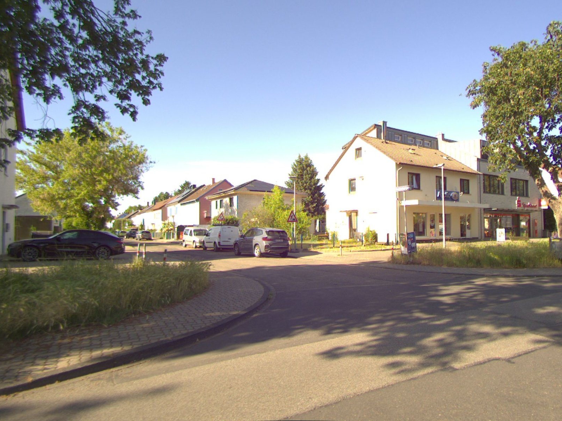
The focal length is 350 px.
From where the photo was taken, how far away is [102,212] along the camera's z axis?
124 ft

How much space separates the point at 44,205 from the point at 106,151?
7.06 metres

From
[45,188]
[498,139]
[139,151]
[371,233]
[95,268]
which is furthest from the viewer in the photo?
[139,151]

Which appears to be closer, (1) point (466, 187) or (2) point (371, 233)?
(2) point (371, 233)

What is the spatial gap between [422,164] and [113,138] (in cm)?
3179

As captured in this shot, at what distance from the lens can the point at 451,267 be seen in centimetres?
1186

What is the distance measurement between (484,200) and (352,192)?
547 inches

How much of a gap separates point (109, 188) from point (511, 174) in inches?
1731

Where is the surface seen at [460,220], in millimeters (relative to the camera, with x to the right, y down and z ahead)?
(16639, 879, 31191)

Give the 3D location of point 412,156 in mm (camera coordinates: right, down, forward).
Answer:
(11109, -4357, 28590)

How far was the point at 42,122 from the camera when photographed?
9.26 metres

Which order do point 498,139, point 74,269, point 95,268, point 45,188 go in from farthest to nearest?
point 45,188, point 498,139, point 95,268, point 74,269

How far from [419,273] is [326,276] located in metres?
3.05

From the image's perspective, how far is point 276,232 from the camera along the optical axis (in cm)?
1853

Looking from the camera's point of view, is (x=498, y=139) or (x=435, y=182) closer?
(x=498, y=139)

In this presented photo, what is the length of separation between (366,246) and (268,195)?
1755 centimetres

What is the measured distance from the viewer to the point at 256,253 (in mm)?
18578

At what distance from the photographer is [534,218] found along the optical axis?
38016mm

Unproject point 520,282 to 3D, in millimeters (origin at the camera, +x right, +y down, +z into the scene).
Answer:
(6335, 1828, 8836)

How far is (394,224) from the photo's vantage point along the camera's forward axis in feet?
86.1

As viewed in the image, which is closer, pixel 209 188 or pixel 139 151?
pixel 139 151

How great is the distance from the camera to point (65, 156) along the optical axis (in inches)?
1233

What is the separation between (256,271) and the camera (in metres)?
12.0
